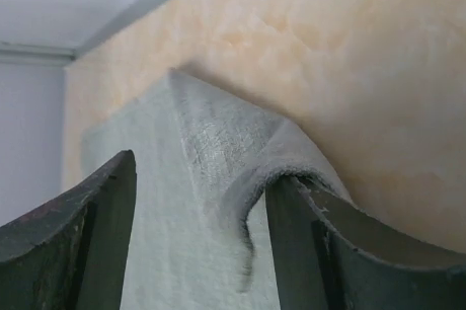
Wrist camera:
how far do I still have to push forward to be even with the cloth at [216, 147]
2.4 centimetres
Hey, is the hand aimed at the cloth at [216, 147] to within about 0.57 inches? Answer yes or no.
no
